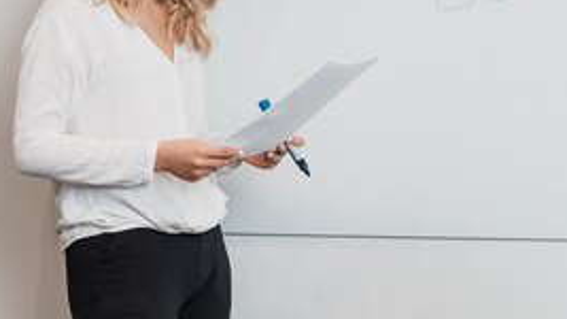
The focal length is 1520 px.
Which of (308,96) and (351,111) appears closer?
(308,96)

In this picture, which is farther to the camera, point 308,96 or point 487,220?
point 487,220

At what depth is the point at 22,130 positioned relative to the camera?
3185 millimetres

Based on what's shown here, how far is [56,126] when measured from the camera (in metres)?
3.19

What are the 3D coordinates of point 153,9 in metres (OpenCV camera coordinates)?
(-0.29, -0.34, 3.41)

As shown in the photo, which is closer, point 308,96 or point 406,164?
point 308,96

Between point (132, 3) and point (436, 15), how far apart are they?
746 millimetres

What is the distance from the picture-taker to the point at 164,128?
3.30 m

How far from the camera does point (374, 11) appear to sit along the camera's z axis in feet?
11.9

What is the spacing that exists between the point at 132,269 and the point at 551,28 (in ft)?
3.69

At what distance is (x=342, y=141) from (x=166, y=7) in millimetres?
545

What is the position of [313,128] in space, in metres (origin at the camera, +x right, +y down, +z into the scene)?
(0.07, -0.07, 3.65)

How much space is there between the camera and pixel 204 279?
3.32m

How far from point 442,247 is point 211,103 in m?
0.67

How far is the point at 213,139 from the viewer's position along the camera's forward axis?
344 centimetres

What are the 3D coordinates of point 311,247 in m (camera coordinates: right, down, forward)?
(0.07, 0.21, 3.70)

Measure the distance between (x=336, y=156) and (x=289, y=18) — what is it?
0.35m

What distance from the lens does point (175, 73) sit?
132 inches

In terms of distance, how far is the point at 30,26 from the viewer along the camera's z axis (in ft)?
11.6

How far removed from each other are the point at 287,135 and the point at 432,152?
582 millimetres

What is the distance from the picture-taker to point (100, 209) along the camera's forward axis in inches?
128
